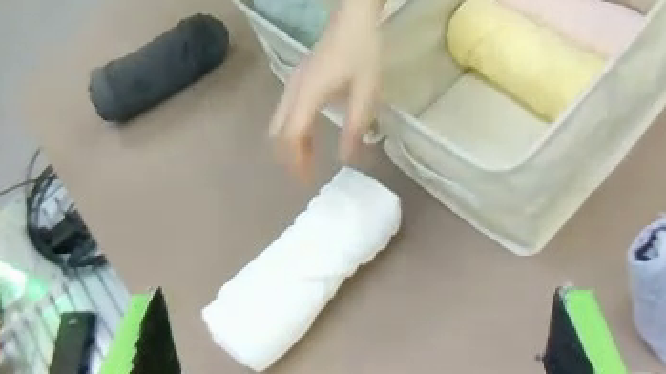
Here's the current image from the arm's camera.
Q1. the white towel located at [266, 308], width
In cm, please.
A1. 7.4 centimetres

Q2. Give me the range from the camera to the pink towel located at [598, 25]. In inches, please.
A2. 26.5 inches

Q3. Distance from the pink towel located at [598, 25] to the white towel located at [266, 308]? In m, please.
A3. 0.429 metres

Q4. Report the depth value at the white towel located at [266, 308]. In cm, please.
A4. 61.8 centimetres

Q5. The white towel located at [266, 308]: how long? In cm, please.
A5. 21.4 centimetres

